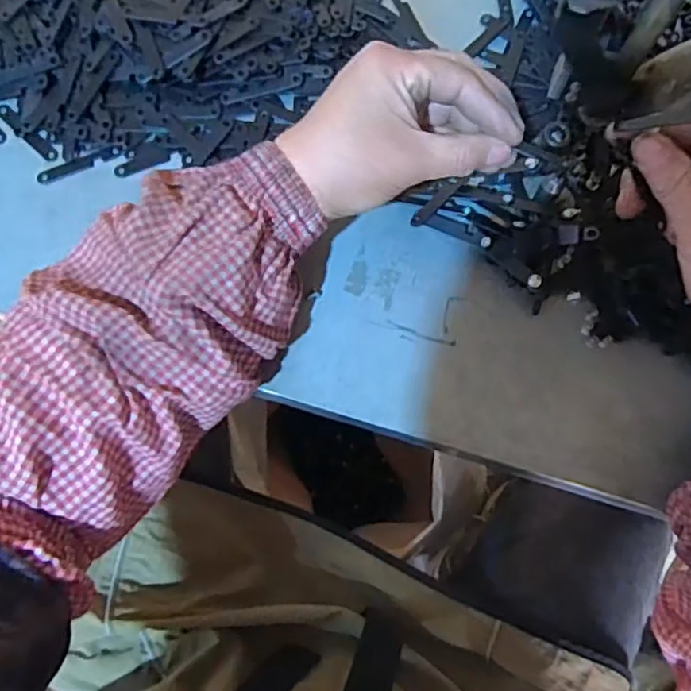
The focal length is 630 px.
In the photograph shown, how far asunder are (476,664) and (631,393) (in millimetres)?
280

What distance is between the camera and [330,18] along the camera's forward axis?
0.40 meters

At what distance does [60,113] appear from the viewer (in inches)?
15.60

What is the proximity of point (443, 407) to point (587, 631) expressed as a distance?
0.28 metres

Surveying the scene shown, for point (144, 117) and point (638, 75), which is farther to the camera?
point (144, 117)

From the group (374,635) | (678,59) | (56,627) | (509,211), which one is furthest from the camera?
(374,635)

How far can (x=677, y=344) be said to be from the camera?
36.0cm

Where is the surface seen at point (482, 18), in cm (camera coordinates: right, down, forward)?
(9.2, -21.8, 41.9)

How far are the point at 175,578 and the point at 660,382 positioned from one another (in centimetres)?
39.8

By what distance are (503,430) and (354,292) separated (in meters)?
0.12

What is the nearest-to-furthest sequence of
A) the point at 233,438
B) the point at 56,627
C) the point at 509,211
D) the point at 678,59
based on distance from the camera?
1. the point at 678,59
2. the point at 56,627
3. the point at 509,211
4. the point at 233,438

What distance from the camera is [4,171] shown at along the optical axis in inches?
15.58

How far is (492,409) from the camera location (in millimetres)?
357

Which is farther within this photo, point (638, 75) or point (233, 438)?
point (233, 438)

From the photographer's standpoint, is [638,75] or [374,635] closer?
[638,75]

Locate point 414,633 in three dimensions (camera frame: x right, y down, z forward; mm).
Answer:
(58, 241, 516)

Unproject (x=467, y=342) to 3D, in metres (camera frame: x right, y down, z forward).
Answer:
(0.072, -0.001, 0.366)

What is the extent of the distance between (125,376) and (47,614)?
111 millimetres

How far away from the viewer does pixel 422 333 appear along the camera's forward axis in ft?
1.21

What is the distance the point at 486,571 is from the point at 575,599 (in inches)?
3.05

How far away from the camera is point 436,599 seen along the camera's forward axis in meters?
0.52

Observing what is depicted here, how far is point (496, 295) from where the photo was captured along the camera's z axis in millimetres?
370

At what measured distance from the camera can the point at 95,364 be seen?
293 millimetres
